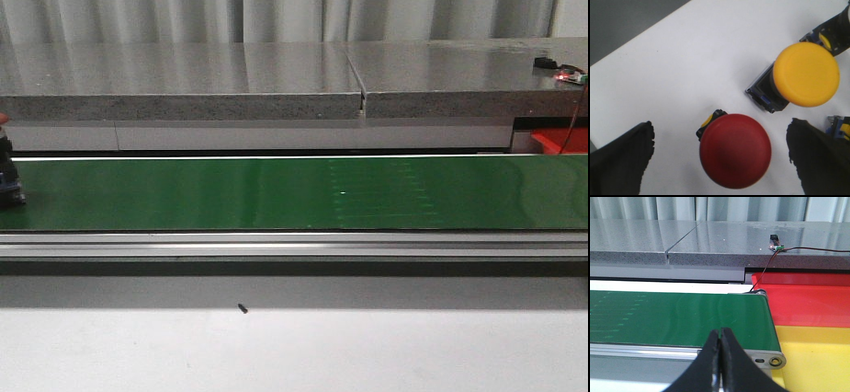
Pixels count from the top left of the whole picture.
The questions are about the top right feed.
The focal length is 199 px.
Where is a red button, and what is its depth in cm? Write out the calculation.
Position in the image: (735, 151)
Edge pixels: (707, 175), (759, 123)
Span in pixels = √((759 − 707)² + (175 − 123)²) = 74 px
Physical span ≈ 3.8 cm
Distance = focal length × physical span / span in pixels = 199 × 3.8 / 74 = 10.2 cm
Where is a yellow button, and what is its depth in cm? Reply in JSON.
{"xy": [805, 74], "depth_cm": 11.2}
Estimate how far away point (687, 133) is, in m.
0.176
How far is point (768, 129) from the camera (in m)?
0.182
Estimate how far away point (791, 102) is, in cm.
11.3
